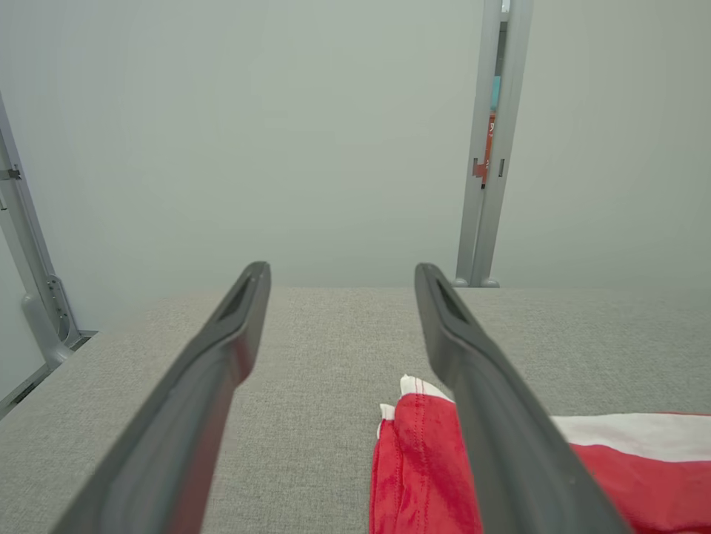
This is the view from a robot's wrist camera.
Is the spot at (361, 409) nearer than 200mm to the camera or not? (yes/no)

No

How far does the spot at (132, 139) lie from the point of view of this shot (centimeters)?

I'd estimate 69.8cm.

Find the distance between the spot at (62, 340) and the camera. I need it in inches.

Maybe 32.2in.

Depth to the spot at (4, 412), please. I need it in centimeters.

That's 66.8cm.

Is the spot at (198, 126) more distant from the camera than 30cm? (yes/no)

Yes

